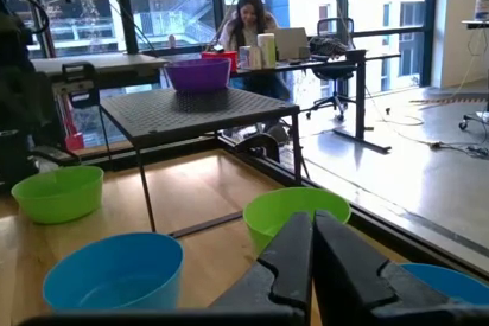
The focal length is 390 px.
[request] Which vertical edge of the frame is the closest one to the blue bowl at 119,274, left or right?
[reply] left
[request] If the image were rotated by four quarter turns, would the blue bowl at 119,274 sit on the left or right?
[reply] left
